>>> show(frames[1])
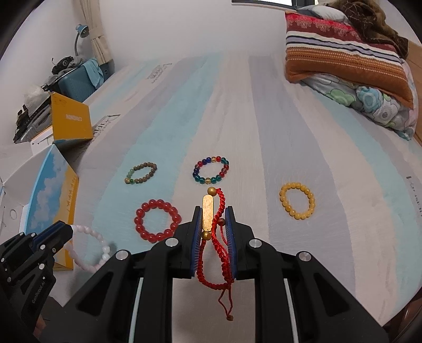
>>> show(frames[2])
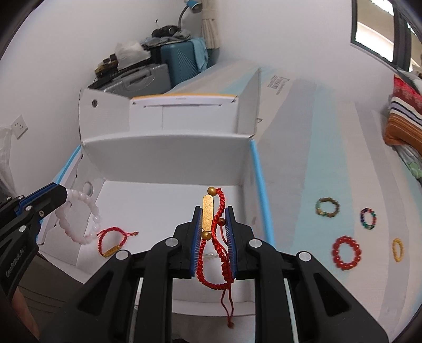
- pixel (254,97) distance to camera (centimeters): 24.8
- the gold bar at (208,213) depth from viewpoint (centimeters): 12.0
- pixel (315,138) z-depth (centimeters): 46.2
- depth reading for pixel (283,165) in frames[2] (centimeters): 36.8
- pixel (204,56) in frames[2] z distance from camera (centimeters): 94.3
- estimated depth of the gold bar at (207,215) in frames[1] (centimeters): 11.9
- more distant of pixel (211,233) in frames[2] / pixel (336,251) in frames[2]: pixel (336,251) in frames[2]
